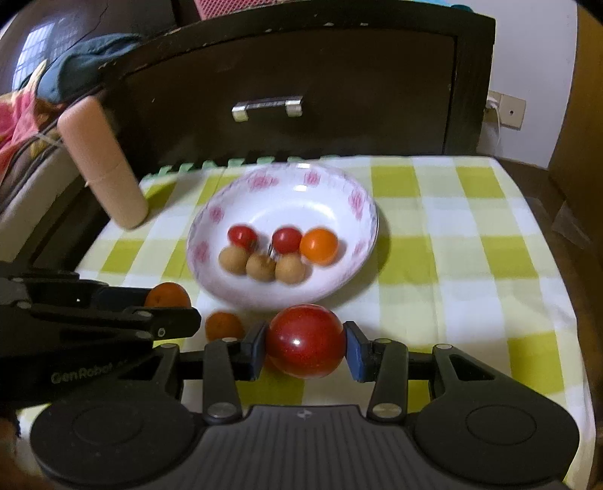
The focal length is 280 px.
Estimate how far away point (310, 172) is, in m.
0.299
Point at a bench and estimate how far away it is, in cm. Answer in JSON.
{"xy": [470, 234], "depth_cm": 24.8}
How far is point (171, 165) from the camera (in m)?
0.413
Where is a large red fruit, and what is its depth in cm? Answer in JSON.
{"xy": [306, 341], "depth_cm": 11.8}
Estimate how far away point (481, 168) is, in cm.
29.3
